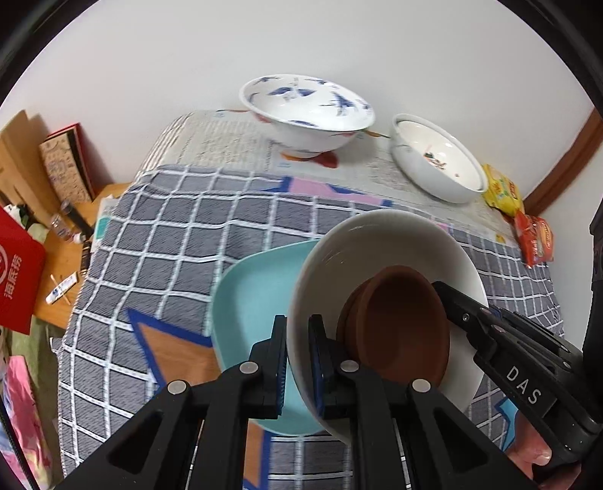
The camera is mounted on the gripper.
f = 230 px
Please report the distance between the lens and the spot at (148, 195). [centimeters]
The estimated depth of the spot at (148, 195) from the camera is 23.0 cm.

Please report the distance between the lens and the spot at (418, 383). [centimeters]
The estimated depth of the spot at (418, 383) from the camera is 6.3 cm.

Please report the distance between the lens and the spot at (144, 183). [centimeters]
The estimated depth of the spot at (144, 183) from the camera is 23.3 cm.

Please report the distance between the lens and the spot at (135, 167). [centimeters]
The estimated depth of the spot at (135, 167) from the camera is 43.1 cm.

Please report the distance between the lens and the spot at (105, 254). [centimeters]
The estimated depth of the spot at (105, 254) from the camera is 18.1 cm.

